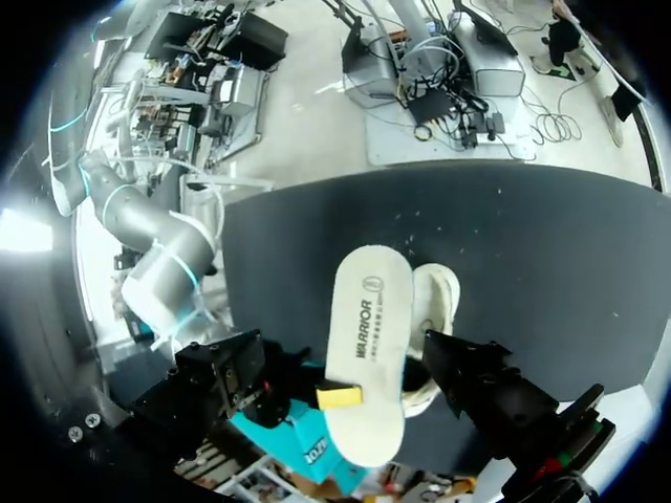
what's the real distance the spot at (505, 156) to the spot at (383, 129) ~58.1 centimeters
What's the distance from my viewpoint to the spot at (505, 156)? ~64.2 centimeters
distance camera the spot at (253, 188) ~153.8 centimeters
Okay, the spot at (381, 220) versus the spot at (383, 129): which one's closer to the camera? the spot at (381, 220)
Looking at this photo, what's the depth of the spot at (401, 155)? ~91.2 centimeters
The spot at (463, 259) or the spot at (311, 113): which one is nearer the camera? the spot at (463, 259)
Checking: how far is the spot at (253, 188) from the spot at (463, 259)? ~161.4 centimeters
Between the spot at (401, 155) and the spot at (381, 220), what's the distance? ~74.3 centimeters
